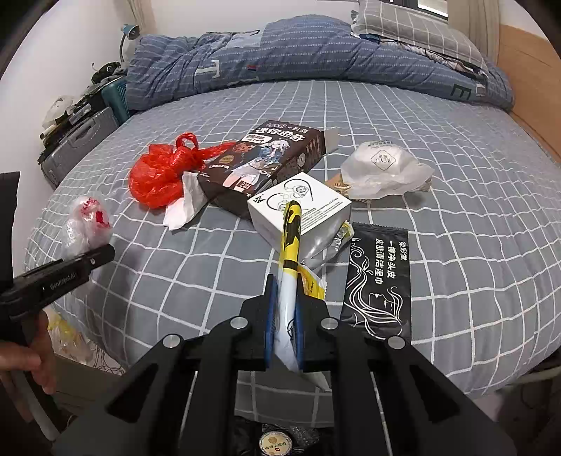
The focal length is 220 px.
[request] What is the distance between the folded blue quilt @ (280, 55) and the surface at (322, 149), measured point to point in cm? Return JSON.
[reply] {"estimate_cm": 64.5}
[request] Where in the image do you see a white bag, and how far from the camera (in cm)? Return JSON.
[reply] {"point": [382, 168], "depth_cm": 23.4}
[request] What's the 3D distance the surface at (171, 174) to the surface at (153, 169) in cm? Return JSON.
[reply] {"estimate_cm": 2.8}
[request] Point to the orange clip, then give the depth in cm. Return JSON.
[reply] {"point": null, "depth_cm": null}
